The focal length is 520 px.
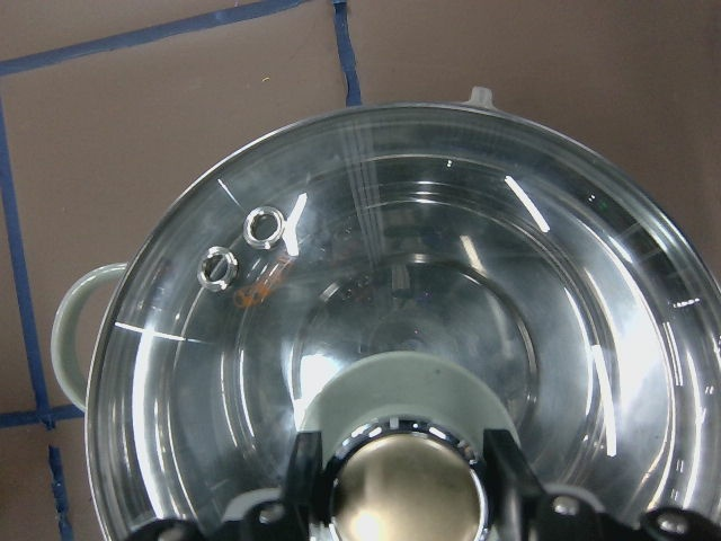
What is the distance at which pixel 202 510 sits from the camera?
0.218 m

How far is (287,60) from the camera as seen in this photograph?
13.11 inches

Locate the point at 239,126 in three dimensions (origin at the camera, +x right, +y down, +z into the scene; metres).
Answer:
(-0.083, -0.091, 0.336)

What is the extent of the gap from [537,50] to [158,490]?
12.23 inches

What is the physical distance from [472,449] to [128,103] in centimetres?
32.0

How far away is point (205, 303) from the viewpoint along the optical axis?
0.222 m

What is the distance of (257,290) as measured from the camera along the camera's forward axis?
0.233 metres

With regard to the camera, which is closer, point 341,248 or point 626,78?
point 341,248

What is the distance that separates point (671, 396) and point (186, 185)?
0.293m

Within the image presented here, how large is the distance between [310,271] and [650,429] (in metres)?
0.156

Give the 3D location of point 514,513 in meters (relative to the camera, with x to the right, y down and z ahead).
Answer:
(0.033, 0.056, 0.118)

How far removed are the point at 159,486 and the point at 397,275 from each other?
13.5 centimetres

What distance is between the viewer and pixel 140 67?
34.3cm

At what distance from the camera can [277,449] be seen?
0.821 feet

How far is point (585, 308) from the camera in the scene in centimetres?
22.1

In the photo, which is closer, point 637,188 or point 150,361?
point 637,188

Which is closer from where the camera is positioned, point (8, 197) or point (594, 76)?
point (594, 76)

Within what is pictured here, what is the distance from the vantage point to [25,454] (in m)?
0.355

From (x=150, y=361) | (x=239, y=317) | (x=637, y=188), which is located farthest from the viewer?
(x=239, y=317)

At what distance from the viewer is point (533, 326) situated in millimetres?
241

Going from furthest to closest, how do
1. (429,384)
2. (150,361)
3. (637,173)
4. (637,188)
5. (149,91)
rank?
(149,91) → (637,173) → (150,361) → (637,188) → (429,384)

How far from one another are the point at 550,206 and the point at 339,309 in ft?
0.351

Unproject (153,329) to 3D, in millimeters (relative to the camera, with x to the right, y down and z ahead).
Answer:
(-86, 25, 211)
